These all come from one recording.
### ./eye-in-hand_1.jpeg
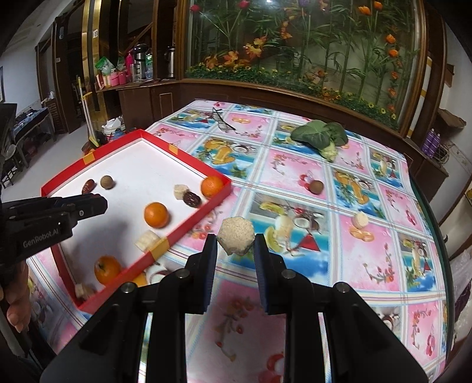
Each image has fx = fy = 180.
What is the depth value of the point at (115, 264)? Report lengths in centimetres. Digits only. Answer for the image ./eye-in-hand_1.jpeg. 14.6
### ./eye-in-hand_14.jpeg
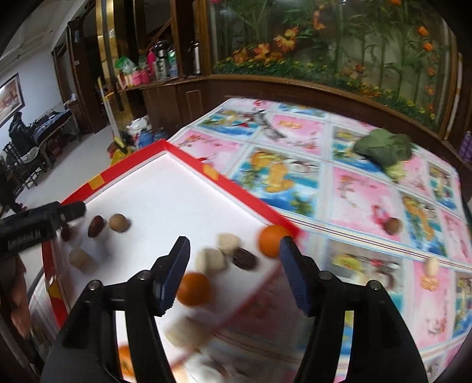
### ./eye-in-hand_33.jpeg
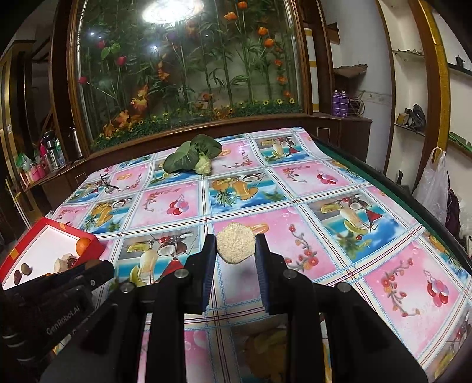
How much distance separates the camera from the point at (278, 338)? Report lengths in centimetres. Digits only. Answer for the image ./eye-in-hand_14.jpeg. 11.3
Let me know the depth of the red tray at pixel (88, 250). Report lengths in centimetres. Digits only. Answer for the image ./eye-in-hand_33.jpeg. 17.9
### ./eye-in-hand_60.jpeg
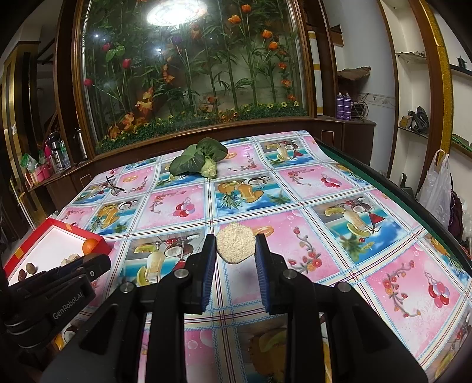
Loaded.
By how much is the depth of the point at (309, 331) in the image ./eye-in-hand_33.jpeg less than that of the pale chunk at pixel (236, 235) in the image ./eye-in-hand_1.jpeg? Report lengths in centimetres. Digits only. 8.1
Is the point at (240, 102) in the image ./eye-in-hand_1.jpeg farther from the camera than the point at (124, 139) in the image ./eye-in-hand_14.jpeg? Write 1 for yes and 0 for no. 0
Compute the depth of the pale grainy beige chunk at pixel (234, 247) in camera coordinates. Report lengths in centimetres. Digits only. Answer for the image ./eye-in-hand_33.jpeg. 12.2
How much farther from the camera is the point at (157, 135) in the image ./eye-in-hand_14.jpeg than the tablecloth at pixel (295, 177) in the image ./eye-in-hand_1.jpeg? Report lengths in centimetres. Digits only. 98.5
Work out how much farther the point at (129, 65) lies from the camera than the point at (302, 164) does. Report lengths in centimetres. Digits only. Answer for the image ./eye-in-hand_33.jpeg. 46.7
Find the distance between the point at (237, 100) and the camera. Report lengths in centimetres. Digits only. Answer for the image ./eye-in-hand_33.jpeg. 115.5
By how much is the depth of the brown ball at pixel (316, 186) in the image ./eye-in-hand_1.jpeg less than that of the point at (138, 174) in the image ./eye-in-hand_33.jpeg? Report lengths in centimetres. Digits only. 16.8
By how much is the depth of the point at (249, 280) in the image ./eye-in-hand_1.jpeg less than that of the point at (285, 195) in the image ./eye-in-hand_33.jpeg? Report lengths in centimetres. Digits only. 11.2
